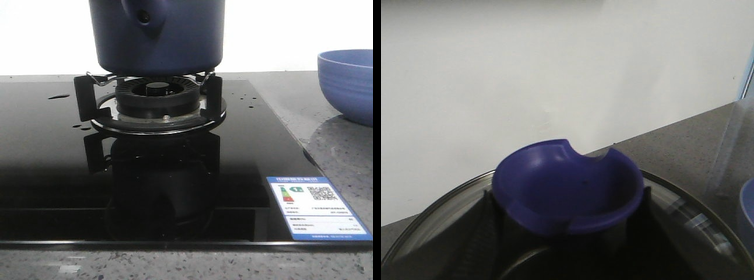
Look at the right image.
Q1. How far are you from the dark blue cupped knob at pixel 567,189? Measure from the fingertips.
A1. I'd put it at 0.8 cm.

